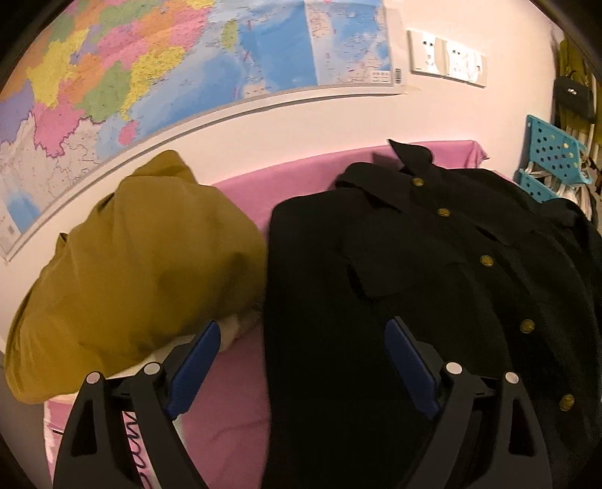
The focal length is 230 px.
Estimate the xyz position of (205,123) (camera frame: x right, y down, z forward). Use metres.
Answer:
(-0.127, -0.170, 0.245)

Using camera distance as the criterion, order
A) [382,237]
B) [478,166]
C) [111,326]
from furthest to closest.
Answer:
1. [478,166]
2. [382,237]
3. [111,326]

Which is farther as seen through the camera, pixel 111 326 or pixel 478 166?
pixel 478 166

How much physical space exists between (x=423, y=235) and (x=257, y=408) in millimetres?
224

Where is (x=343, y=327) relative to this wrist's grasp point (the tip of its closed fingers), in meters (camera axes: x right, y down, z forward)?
(0.031, 0.020, 0.032)

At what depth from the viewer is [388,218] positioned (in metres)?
0.239

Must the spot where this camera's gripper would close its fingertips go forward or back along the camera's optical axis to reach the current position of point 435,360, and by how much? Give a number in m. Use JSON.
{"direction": "back", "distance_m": 0.059}

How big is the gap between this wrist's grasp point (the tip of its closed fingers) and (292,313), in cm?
4.4

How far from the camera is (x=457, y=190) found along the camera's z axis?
26.0 centimetres

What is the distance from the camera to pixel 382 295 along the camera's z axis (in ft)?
0.580

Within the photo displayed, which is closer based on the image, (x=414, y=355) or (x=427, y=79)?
(x=414, y=355)

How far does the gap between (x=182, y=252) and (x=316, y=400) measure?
5.52 inches

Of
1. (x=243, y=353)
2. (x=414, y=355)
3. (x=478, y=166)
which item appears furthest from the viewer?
(x=478, y=166)

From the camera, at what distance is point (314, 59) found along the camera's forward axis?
0.733ft

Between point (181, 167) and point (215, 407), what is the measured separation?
266 millimetres

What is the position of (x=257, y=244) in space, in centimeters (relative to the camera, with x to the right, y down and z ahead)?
(-3.1, -0.6, 15.5)

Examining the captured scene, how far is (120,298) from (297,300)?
0.135m

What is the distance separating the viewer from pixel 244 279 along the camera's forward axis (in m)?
0.152

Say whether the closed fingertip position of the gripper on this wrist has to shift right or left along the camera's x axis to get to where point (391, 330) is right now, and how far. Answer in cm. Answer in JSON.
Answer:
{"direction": "right", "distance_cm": 4.4}

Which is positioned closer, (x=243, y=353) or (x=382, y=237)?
(x=243, y=353)

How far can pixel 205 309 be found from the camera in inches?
5.45

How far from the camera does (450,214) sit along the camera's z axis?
0.235 metres

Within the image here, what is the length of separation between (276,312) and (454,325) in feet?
0.480

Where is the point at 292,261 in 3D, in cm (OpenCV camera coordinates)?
(-0.9, 0.7, 20.1)

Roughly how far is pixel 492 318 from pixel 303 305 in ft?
0.548

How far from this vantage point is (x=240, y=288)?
0.499 ft

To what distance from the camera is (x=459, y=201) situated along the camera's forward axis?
24.7 centimetres
